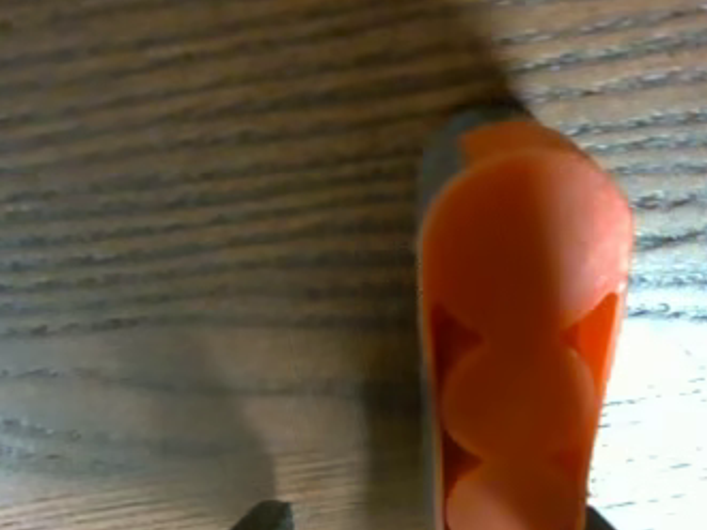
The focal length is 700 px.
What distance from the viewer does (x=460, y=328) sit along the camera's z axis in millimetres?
65

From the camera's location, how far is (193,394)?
0.312ft

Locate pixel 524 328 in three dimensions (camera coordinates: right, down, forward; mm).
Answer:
(16, 6, 63)

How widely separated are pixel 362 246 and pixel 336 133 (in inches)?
0.56

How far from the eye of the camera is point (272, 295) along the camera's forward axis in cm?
8.9

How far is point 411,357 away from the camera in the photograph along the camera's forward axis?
0.09m

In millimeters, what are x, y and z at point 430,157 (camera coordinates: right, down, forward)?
(9, -12, 75)

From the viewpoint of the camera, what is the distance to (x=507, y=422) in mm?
67

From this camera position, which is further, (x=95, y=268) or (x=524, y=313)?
(x=95, y=268)

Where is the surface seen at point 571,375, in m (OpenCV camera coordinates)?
(0.021, 0.010, 0.064)

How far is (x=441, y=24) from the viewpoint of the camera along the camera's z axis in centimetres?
7.5

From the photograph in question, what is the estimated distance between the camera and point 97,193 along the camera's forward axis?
0.276 ft

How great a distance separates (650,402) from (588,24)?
0.05 metres

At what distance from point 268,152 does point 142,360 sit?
1.31 inches

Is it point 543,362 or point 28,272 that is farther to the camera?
point 28,272

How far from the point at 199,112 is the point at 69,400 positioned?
4.4 cm

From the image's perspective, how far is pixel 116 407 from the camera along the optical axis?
96 mm

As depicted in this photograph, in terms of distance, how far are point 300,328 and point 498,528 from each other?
0.04 metres

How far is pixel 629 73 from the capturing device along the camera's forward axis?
0.08m

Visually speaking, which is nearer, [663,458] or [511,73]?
[511,73]
